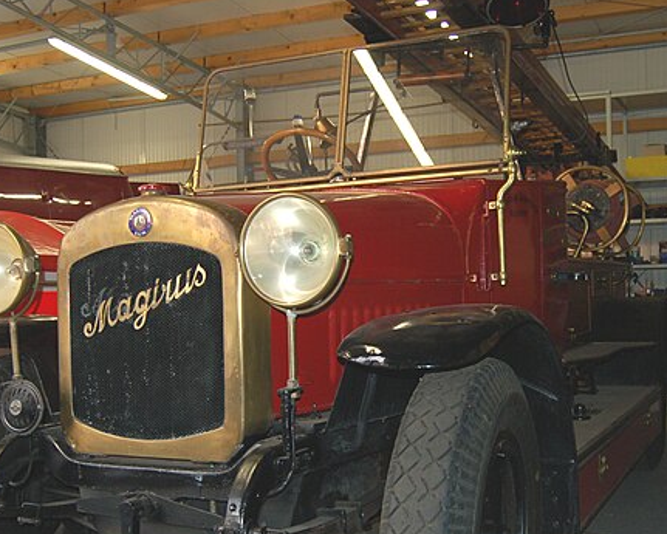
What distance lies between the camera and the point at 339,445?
7.70 feet

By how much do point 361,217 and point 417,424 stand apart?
0.84 m

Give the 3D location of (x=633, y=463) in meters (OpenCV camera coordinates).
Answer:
(1.47, 0.96, 4.22)

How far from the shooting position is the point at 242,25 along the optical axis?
38.7 ft

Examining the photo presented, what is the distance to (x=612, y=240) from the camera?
557 centimetres

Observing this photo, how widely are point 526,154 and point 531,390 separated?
942mm

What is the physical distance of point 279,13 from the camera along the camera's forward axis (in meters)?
11.4

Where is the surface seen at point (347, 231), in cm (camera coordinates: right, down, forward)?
(4, -11, 268)

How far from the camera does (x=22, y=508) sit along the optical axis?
241 cm

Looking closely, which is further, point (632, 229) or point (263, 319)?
point (632, 229)

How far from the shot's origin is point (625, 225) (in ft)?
18.5

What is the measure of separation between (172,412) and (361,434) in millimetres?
524

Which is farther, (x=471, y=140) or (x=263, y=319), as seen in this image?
(x=471, y=140)

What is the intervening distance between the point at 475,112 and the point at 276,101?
1200 millimetres

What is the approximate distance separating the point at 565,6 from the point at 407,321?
9386mm

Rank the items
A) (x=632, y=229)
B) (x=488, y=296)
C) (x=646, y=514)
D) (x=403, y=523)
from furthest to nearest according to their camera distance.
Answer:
(x=632, y=229)
(x=646, y=514)
(x=488, y=296)
(x=403, y=523)

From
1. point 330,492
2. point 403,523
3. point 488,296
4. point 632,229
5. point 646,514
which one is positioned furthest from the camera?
point 632,229

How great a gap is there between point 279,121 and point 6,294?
1563mm

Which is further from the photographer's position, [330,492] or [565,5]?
[565,5]

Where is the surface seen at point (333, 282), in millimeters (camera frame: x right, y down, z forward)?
(0, 38, 2088)

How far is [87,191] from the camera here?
25.4 feet

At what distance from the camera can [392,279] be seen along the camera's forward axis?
2834 mm

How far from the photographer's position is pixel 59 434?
2.48 m
